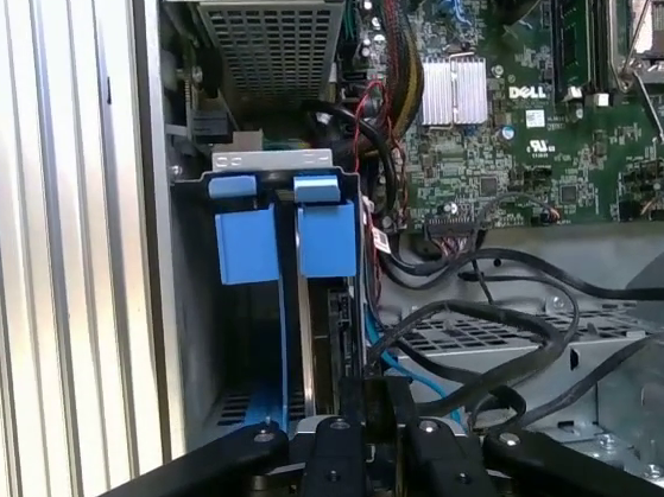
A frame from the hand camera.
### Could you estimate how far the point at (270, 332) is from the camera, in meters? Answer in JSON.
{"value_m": 0.317}

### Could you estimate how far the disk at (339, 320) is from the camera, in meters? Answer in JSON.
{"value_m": 0.179}

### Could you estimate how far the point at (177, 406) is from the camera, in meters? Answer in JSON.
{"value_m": 0.162}

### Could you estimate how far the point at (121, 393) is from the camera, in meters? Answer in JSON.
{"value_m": 0.321}

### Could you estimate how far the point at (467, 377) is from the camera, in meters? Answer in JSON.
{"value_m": 0.219}

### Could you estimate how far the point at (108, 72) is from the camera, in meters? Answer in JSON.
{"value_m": 0.322}

